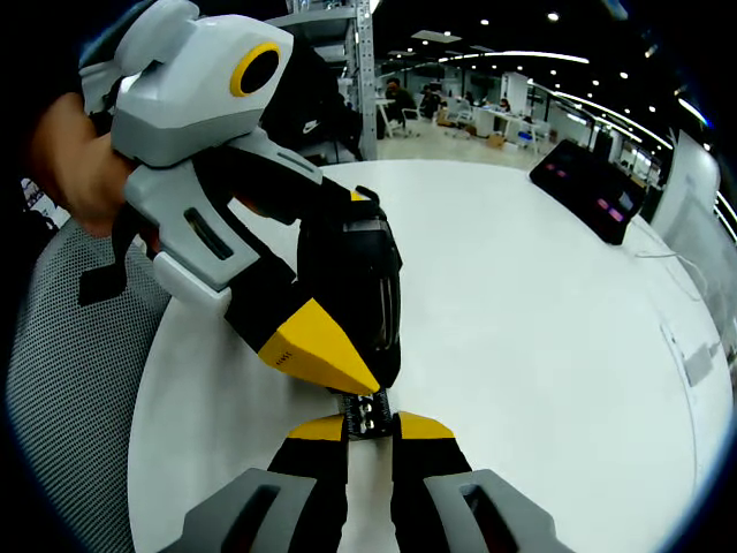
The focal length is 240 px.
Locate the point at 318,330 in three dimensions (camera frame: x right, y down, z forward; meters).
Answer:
(-0.020, 0.014, 0.088)

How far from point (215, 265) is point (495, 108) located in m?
5.042

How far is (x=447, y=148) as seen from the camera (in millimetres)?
2697

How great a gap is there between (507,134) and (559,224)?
4.183 m

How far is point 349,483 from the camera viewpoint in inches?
4.05

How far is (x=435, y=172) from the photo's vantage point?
0.351 m

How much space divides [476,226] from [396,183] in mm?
140

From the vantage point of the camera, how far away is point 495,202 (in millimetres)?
279

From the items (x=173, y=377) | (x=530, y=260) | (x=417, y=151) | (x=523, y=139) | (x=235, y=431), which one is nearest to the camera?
(x=235, y=431)

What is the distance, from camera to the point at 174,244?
0.208ft

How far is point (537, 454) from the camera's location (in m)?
0.098

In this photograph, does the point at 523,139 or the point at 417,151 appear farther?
the point at 523,139

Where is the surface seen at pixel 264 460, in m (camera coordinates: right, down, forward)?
(-0.063, 0.099, 0.110)

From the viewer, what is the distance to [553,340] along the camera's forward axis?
14.8 centimetres

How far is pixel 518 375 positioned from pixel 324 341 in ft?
0.426

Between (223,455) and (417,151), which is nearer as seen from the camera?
(223,455)

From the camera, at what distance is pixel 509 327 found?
0.159 meters

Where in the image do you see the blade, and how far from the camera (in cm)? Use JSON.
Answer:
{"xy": [366, 413], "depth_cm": 11.1}
